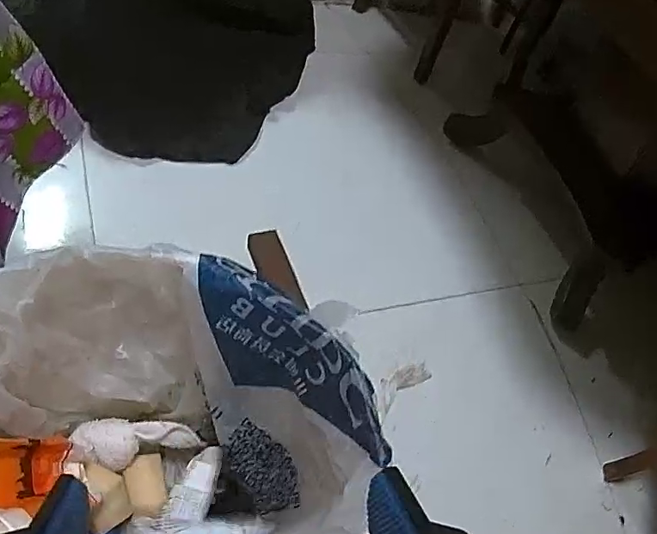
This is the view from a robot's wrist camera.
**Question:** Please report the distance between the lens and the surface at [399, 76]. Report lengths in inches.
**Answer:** Approximately 54.3in

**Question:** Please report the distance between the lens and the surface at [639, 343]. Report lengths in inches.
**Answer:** Approximately 40.8in

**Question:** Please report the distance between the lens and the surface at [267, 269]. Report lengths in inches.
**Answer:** Approximately 23.5in

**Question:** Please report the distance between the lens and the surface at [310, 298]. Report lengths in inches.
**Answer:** Approximately 34.3in

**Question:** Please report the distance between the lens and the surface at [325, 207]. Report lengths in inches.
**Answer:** Approximately 39.5in

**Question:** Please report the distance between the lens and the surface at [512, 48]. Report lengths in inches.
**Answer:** Approximately 67.6in

